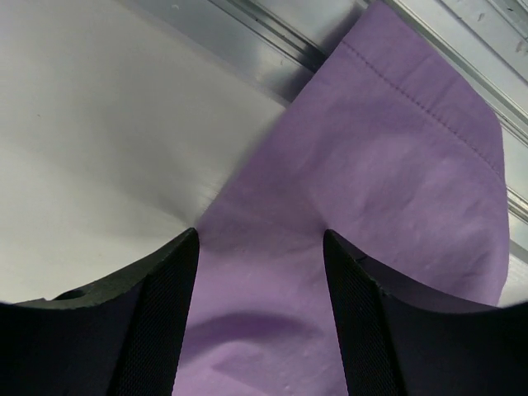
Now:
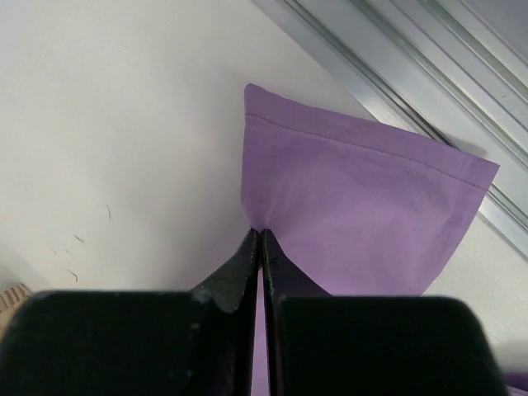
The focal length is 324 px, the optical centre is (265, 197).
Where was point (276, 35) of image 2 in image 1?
out of view
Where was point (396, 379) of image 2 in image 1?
on the gripper
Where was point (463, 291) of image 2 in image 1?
hidden
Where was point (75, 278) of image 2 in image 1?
out of view
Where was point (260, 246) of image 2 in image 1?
on the gripper
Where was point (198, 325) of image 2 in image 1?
on the gripper
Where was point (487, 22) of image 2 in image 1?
out of view
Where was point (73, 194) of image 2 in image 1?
out of view
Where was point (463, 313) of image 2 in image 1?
on the gripper
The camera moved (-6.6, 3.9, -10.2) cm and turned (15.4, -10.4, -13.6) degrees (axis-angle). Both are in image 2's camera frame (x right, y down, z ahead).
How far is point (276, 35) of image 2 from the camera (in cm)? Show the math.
Same point in image 1: out of view, so can't triangulate
Estimated depth ≈ 22.6 cm
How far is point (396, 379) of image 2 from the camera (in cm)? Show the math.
Same point in image 1: it moves with the camera, so can't triangulate
Estimated depth ≈ 2.9 cm
